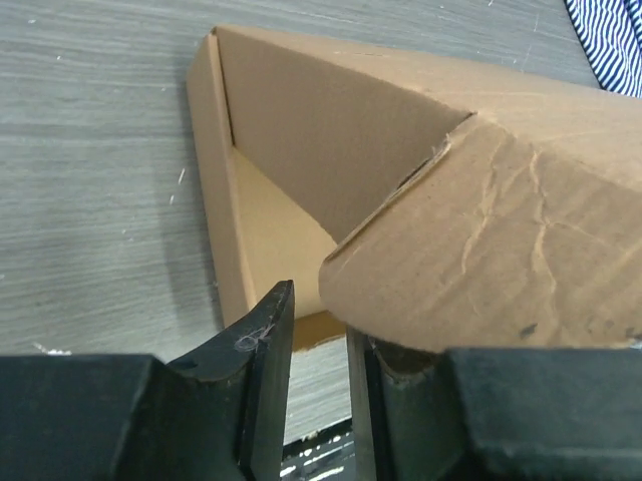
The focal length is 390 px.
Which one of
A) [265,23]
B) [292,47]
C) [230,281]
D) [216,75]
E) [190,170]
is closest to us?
[292,47]

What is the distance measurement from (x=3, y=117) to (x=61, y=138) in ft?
0.091

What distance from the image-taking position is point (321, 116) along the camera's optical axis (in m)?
0.141

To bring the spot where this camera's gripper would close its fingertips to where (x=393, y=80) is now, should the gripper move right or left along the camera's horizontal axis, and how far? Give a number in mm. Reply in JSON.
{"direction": "right", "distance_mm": 23}

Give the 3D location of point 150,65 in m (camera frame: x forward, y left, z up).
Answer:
(0.254, 0.111, 0.116)

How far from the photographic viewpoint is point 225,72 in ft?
0.700

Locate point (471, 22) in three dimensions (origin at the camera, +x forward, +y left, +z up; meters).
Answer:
(0.428, -0.166, 0.243)

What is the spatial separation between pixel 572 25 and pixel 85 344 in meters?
0.685

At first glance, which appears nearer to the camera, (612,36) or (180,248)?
(180,248)

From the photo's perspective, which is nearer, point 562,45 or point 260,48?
point 260,48

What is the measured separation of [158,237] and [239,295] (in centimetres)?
6.8

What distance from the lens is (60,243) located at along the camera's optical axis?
22.3 centimetres

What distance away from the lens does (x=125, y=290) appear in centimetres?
23.9

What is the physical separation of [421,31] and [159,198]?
304 millimetres

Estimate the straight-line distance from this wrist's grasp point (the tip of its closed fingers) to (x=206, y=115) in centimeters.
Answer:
14.2

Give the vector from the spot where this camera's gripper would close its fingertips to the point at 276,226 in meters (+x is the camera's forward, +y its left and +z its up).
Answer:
(0.140, 0.031, 0.028)

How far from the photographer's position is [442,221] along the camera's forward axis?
0.078 m

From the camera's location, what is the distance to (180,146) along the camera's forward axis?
260 mm

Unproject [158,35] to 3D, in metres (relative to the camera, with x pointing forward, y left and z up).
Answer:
(0.257, 0.108, 0.137)

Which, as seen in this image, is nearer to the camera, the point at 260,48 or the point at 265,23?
the point at 260,48

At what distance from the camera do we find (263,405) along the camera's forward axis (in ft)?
0.256

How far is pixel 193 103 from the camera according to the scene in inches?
9.80

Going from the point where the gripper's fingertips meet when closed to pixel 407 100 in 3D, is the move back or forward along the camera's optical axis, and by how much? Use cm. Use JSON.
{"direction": "back", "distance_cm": 4.6}

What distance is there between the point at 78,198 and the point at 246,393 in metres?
0.217

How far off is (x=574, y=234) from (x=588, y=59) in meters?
0.659

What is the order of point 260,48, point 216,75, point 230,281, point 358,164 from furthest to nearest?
1. point 230,281
2. point 216,75
3. point 260,48
4. point 358,164

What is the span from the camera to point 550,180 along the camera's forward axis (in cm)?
7.1
